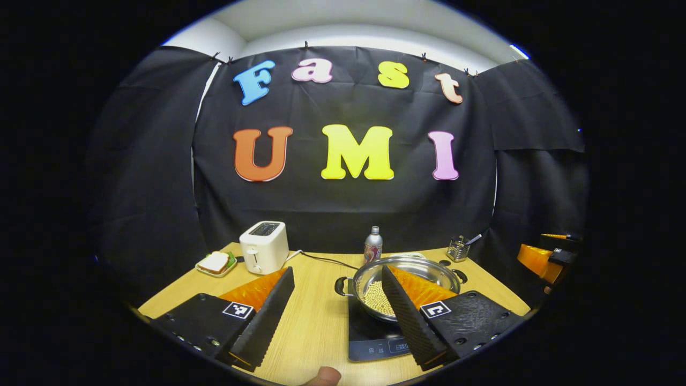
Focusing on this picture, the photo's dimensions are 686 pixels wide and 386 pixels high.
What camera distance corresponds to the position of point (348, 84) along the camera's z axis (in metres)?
0.713

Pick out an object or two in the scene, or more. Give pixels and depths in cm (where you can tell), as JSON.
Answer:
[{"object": "black induction cooktop", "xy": [370, 338]}, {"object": "sandwich plate", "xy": [214, 262], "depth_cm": 42.1}, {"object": "bottle", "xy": [372, 245], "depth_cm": 50.7}, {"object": "wire utensil holder", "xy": [458, 247]}, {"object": "wooden table", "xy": [316, 321], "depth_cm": 28.4}, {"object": "steel pot", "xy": [367, 281]}]

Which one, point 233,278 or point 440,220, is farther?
point 440,220

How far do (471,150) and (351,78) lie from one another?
80.9 centimetres

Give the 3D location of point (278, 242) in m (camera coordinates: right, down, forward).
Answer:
(-0.213, 0.177, 0.536)

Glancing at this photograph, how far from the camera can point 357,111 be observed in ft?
2.418

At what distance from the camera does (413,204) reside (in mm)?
787

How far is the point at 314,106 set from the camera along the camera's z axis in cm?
71.9

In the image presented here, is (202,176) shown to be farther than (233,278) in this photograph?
Yes

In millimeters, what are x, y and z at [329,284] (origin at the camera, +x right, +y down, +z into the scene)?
(-35, 299, 452)

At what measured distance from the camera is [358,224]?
2.589 feet

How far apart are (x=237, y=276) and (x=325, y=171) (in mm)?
599

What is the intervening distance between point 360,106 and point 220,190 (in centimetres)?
84.9

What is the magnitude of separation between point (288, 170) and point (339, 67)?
28.13 inches

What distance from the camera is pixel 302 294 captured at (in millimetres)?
391

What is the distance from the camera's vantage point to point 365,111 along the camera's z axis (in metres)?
0.740

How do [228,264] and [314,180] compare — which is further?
[314,180]

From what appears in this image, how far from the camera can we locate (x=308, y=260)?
0.593 m
